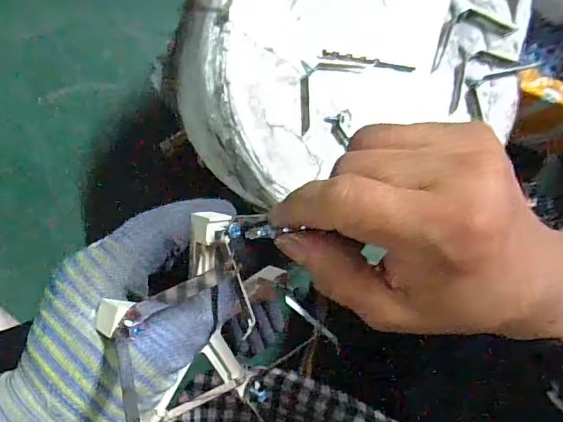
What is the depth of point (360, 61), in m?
0.373
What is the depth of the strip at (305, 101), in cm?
37.4
